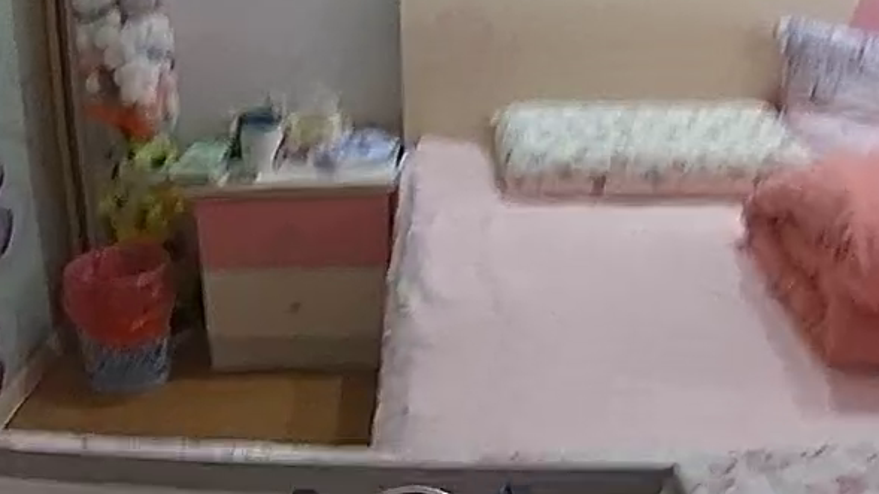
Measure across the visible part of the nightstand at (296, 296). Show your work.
True span ≈ 44.8 cm
Edge pixels: (291, 173), (299, 367)
Span in the image = √((299 − 291)² + (367 − 173)²) = 194 px
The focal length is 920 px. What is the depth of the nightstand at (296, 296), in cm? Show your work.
Depth = focal length × true span / span in the image = 920 × 44.8 / 194 = 212.5 cm
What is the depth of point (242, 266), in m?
2.038
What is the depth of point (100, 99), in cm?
208.2
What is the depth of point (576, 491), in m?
0.349
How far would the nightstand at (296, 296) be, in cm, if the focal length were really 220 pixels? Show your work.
Depth = focal length × true span / span in the image = 220 × 44.8 / 194 = 50.8 cm
